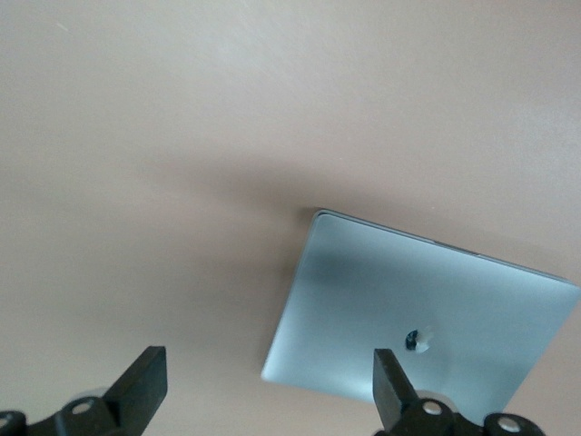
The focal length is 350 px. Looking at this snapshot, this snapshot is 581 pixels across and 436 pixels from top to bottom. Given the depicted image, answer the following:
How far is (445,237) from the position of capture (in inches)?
14.31

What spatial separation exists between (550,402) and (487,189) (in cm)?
30.4

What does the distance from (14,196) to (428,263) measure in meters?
0.41

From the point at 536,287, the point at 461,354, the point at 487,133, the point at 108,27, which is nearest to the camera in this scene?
the point at 108,27

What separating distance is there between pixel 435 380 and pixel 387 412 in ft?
1.10

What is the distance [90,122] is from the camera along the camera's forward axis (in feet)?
1.02

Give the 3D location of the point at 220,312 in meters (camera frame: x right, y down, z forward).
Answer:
(-0.078, 0.097, 0.377)

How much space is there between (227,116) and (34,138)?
0.573ft

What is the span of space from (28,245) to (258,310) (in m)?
0.24

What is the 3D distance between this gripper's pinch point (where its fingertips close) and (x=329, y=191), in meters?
0.20

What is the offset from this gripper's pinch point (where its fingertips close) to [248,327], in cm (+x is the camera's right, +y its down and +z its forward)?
(-3.9, 5.3, 22.1)

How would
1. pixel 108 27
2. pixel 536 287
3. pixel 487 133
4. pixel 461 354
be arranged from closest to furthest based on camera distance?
1. pixel 108 27
2. pixel 487 133
3. pixel 536 287
4. pixel 461 354

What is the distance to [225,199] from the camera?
0.34 meters

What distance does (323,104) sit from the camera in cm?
31.7

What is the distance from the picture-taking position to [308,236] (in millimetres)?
352

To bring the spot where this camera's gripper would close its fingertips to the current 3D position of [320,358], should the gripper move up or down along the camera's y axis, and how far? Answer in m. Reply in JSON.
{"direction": "down", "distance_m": 0.091}

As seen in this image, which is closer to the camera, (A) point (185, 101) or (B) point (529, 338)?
(A) point (185, 101)

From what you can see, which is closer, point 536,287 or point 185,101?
point 185,101

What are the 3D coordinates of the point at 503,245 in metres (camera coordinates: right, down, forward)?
(0.222, 0.025, 0.369)

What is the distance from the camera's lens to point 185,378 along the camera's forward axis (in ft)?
1.32

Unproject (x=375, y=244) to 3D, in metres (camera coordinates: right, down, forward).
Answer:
(0.083, 0.023, 0.355)

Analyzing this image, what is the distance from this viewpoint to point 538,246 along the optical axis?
0.37 metres

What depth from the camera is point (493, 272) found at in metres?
0.37

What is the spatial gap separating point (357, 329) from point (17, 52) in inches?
16.06

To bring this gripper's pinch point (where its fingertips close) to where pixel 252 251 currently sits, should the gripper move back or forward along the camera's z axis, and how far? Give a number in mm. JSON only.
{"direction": "forward", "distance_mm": 193}

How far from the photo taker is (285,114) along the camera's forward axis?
0.32 m

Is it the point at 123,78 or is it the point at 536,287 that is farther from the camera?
the point at 536,287
